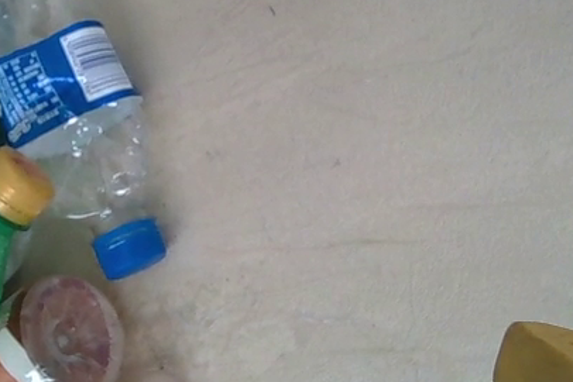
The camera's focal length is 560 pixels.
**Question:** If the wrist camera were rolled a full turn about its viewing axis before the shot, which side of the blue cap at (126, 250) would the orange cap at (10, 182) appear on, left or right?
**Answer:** left

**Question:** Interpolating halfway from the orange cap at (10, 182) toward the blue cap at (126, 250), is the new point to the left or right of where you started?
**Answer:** right

